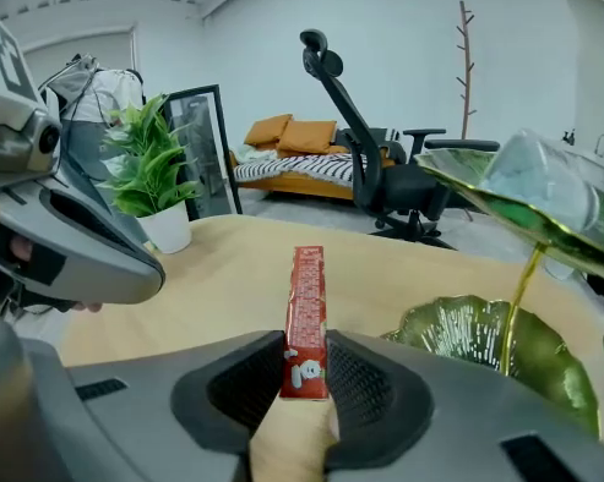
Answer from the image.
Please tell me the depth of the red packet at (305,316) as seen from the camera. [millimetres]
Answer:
119 millimetres
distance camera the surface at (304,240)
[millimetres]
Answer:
353 millimetres
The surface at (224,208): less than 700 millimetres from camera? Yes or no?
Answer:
No
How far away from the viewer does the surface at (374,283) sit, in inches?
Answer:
9.6 inches
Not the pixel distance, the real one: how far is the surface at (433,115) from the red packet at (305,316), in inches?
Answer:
72.5 inches
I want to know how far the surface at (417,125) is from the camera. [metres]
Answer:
1.269 metres
